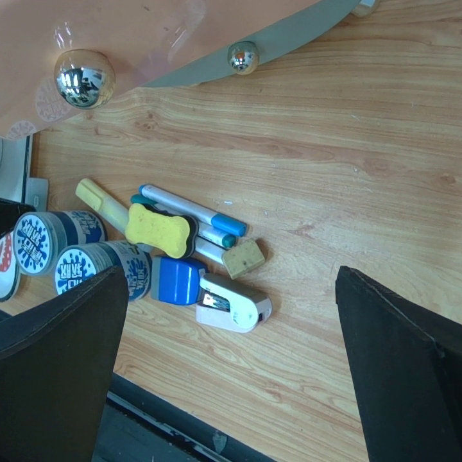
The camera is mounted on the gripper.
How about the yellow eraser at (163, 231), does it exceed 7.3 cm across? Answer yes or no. No
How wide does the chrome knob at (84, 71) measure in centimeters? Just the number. 2.2
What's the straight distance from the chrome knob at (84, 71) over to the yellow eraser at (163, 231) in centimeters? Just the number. 22.7
